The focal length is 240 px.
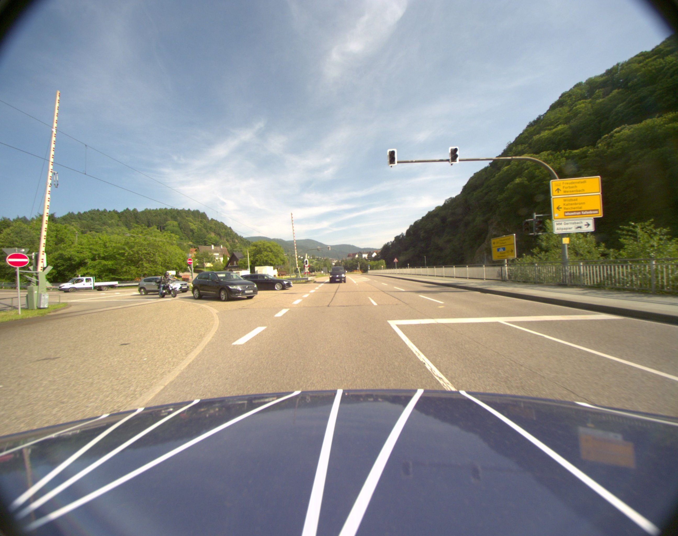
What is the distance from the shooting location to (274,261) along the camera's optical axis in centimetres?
7314

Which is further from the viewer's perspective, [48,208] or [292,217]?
[292,217]

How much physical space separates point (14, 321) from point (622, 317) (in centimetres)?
2047

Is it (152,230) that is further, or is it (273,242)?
(273,242)

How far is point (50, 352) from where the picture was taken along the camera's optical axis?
5.34 meters

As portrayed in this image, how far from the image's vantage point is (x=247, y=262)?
71.7 metres

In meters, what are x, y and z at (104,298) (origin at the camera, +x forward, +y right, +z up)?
(21.52, -21.29, -2.50)

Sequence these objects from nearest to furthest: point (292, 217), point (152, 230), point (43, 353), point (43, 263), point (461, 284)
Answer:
point (43, 353) → point (43, 263) → point (461, 284) → point (292, 217) → point (152, 230)

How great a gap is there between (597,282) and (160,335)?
17193 millimetres

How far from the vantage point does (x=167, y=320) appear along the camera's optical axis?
8.42 metres

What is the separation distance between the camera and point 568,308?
8.19 metres

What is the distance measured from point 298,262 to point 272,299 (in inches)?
670

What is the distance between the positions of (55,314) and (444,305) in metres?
17.6

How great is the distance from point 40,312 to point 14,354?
32.2 ft

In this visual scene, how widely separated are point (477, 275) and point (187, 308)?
19686 millimetres

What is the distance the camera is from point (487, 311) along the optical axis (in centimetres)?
918

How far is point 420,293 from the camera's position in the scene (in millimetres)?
16522

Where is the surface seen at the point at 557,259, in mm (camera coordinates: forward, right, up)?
(13222, 12045, 637)

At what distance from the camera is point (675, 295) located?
7679mm

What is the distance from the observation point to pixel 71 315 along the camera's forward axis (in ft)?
34.5

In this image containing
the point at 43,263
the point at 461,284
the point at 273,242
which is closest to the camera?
the point at 43,263

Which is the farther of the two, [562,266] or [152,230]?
[152,230]

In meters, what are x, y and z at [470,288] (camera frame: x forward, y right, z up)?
(16.16, 8.83, -1.20)
